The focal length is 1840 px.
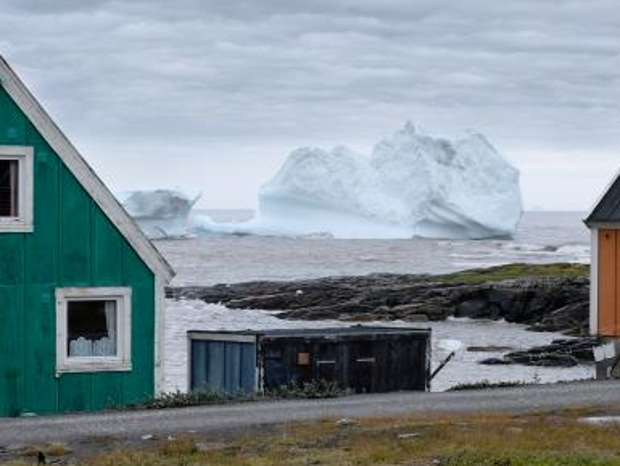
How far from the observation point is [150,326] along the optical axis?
33.0 m

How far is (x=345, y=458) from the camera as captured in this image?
2172cm

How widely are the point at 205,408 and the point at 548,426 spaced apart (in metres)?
6.27

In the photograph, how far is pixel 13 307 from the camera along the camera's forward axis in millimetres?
31775

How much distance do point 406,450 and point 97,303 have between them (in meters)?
11.8

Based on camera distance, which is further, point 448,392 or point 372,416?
point 448,392

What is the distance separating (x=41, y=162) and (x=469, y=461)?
45.2 feet

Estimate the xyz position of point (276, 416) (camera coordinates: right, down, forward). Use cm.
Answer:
(-49, 265, 2654)

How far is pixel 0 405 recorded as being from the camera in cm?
3158

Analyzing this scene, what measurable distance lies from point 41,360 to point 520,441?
1163 cm

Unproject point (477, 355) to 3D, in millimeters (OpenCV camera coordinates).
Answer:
(5862, 4286, 64487)

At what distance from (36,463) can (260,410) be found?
254 inches

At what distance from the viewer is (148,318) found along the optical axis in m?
33.1

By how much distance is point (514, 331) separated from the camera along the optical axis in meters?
79.6

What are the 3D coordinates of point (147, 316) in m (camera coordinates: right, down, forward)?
(-2.92, 1.50, 33.05)

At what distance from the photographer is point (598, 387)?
31126 mm

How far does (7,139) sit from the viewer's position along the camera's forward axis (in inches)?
1250

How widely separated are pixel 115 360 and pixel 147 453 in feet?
33.7

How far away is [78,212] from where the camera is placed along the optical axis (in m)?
32.4
